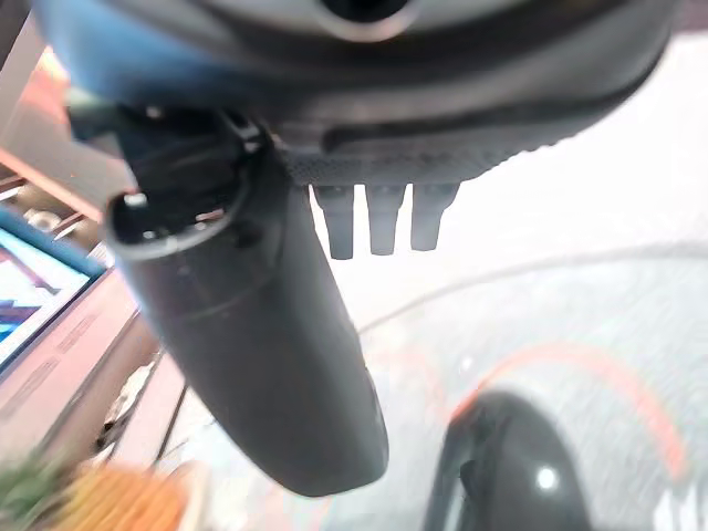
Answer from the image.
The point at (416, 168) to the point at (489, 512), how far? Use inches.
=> 6.1
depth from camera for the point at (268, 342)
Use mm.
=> 67
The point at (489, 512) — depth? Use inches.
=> 5.7
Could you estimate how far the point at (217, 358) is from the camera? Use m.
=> 0.067
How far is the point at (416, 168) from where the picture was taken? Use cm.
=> 6.8
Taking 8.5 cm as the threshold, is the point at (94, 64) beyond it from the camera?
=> Nope
